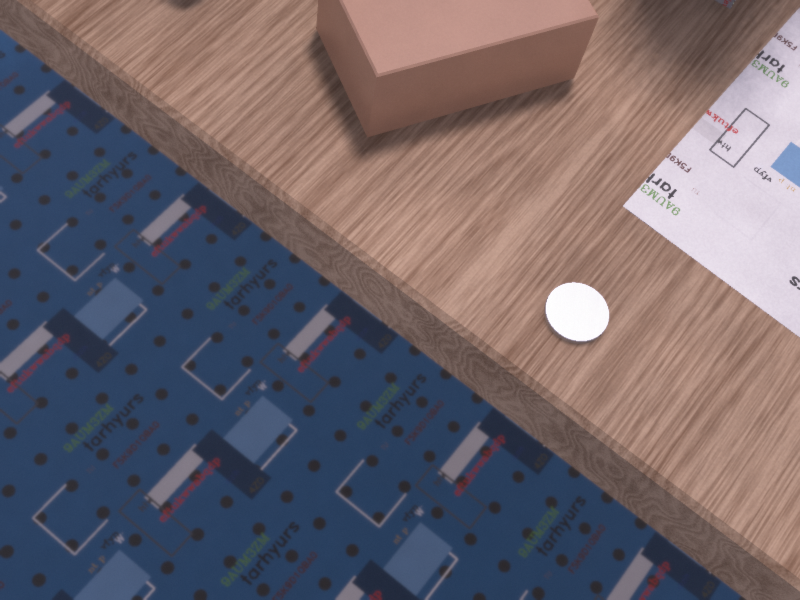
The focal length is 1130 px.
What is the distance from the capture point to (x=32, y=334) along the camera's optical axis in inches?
44.84

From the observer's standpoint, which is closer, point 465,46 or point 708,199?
point 465,46

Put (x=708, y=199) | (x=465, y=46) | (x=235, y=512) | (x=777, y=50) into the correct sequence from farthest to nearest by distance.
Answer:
(x=235, y=512) > (x=777, y=50) > (x=708, y=199) > (x=465, y=46)

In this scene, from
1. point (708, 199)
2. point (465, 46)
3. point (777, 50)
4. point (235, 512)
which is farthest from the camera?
point (235, 512)

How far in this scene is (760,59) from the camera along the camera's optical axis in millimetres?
374

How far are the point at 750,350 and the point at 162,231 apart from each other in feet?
3.127

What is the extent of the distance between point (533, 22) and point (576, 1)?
0.64 inches

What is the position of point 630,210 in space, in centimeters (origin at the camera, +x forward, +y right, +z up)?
(34.2, 7.0, 2.7)

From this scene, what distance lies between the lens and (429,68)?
12.69 inches

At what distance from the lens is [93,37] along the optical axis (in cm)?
34.7

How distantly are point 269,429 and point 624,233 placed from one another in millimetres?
823

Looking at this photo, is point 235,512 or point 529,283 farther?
point 235,512

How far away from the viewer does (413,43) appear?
0.321m

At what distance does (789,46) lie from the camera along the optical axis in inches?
14.87

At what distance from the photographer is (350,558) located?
1077 millimetres

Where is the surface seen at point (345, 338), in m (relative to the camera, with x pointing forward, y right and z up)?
(1.176, -0.057, -0.040)

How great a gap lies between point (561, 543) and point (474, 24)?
0.853 meters

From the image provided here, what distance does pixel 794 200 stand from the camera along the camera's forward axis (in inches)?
13.79

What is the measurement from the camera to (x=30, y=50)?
0.375 meters

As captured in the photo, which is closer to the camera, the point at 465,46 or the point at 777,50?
the point at 465,46

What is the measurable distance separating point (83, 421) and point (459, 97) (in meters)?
0.849

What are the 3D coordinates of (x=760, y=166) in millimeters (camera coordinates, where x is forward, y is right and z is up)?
(354, 113, 42)

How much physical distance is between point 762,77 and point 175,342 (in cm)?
86.4
